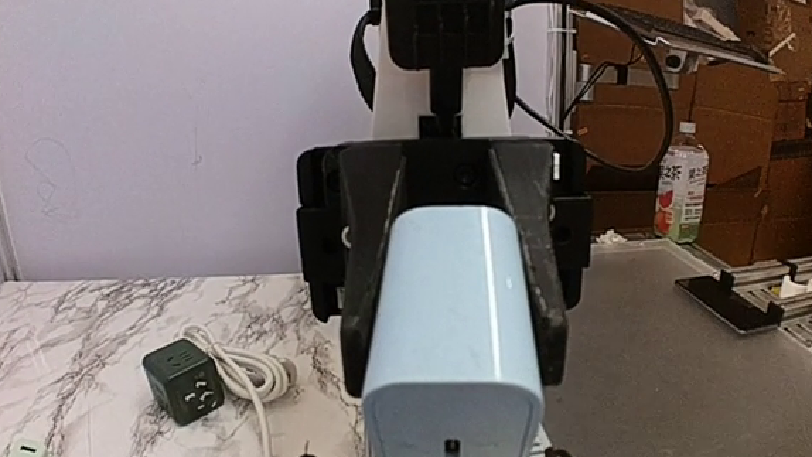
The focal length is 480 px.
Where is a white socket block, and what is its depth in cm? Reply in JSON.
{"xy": [453, 388], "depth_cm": 6.5}
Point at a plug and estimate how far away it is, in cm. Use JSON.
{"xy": [183, 374], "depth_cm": 37.4}
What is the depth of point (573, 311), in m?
0.59
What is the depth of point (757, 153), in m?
2.15
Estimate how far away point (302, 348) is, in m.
0.52
